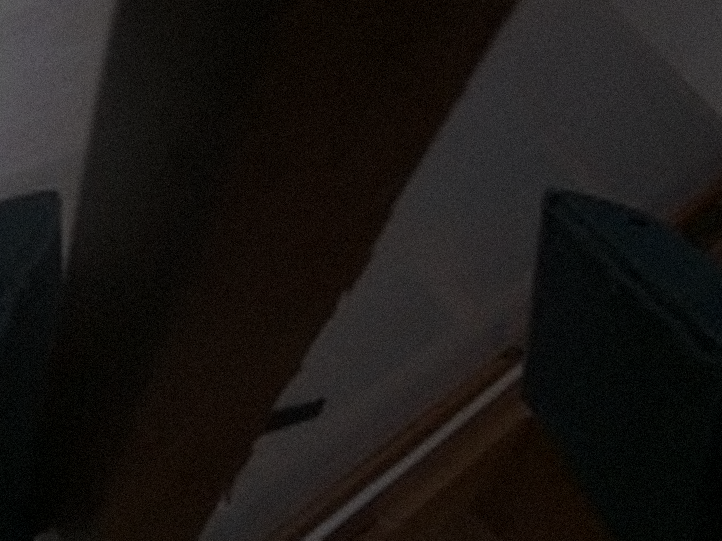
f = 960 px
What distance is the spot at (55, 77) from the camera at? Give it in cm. That's 33.4 cm.
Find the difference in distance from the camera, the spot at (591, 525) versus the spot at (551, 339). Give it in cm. Approximately 13.8 cm.
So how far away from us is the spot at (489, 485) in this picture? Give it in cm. It's roughly 24.2 cm from the lens.
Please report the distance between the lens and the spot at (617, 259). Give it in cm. Somewhere near 9.0 cm.
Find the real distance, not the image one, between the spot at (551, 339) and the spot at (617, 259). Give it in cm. That's roughly 1.3 cm.
